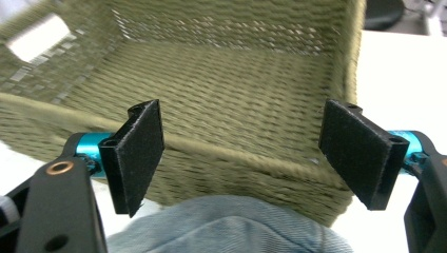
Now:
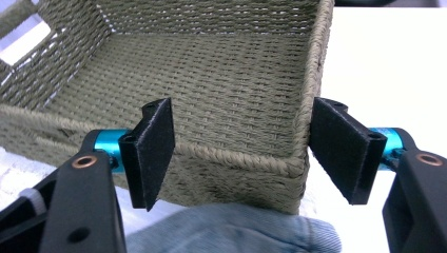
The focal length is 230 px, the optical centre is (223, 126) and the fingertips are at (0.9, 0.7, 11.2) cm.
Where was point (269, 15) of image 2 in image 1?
[286, 34]
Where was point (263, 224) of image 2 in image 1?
[273, 220]
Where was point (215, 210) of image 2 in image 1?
[226, 201]
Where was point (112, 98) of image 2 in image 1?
[124, 102]
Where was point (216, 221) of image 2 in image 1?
[226, 212]
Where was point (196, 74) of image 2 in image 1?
[211, 84]
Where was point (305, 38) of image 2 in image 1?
[319, 59]
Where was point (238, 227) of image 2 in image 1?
[248, 219]
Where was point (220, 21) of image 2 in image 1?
[237, 36]
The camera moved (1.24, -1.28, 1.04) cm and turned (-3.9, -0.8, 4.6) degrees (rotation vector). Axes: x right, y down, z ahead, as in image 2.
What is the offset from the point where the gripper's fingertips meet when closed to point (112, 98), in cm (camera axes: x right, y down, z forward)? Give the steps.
Match in image 1: (124, 102)
Lens distortion: small, but the shift is too small to rely on once the turn is undone
Depth ~ 32.0 cm
Right of the camera ~ -15.6 cm
Down from the camera ~ -3.9 cm
Offset = (right, down, depth) - fingertips = (-15.6, -3.9, 32.0) - (0.9, 0.7, 11.2) = (-16.5, -4.6, 20.8) cm
Between the fingers? no
